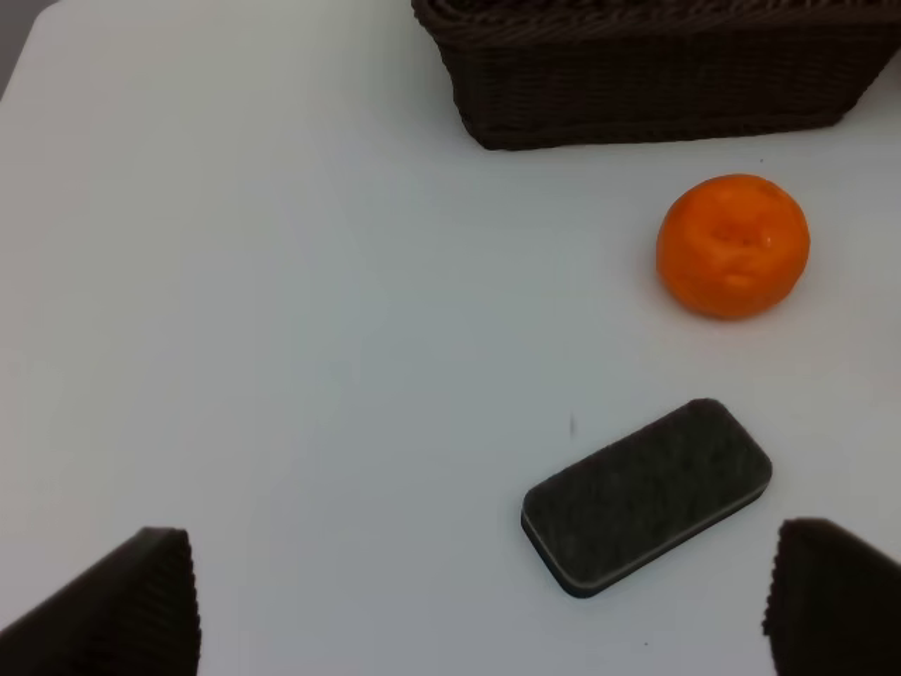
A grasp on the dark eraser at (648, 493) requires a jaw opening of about 52 millimeters.
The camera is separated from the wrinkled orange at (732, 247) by 420 millimeters.
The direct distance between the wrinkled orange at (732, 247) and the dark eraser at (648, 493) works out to 131 millimeters.
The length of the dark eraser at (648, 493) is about 114 millimeters.
